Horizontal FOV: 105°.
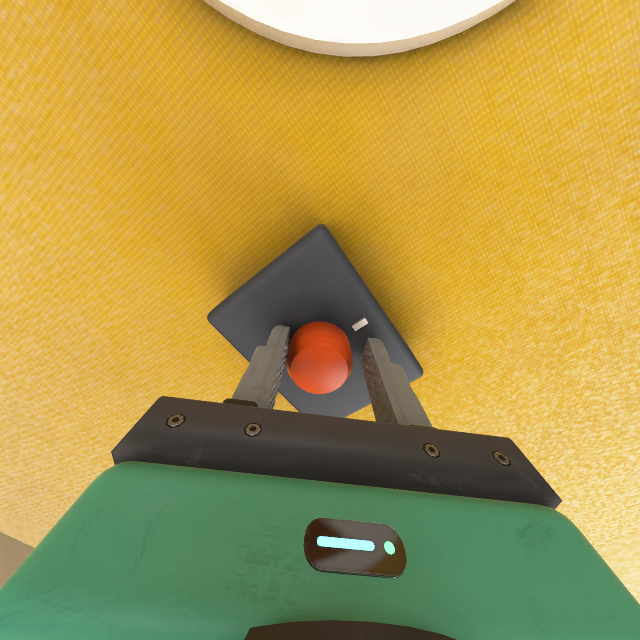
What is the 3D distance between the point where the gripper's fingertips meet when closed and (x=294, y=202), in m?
0.104

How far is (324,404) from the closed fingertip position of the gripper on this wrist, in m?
0.056

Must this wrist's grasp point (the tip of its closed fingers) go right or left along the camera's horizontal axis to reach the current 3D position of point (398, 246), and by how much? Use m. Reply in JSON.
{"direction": "right", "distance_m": 0.055}

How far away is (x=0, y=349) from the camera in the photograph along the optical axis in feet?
0.748

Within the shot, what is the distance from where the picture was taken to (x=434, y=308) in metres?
0.205

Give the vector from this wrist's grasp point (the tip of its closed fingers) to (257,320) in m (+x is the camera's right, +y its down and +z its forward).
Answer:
(-0.046, -0.016, -0.001)

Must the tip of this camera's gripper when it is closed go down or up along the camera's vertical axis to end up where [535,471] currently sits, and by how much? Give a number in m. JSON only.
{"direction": "down", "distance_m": 0.025}

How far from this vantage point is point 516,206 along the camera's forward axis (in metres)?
0.173

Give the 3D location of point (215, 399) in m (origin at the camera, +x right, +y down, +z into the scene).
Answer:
(-0.106, 0.080, 0.248)

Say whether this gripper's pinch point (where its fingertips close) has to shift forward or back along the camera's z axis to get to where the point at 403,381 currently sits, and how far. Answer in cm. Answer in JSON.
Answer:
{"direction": "back", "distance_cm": 4.4}

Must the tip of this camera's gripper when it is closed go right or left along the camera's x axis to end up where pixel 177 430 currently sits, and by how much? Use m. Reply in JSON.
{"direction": "left", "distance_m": 0.041}

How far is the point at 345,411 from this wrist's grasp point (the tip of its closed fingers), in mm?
64

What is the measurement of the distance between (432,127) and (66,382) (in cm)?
38.1

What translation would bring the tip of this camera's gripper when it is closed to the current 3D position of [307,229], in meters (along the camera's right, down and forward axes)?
(-0.014, -0.084, 0.018)

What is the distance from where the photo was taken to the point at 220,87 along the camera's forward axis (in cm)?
15.0

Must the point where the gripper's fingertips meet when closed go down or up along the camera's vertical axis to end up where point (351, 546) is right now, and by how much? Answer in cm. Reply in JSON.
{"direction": "down", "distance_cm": 2.5}

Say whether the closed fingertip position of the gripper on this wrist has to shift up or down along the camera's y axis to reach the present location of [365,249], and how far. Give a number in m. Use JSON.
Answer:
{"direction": "up", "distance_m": 0.070}

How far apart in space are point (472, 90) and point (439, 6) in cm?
4.5

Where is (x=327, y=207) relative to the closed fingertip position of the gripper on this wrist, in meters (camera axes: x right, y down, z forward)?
(0.001, -0.097, 0.012)
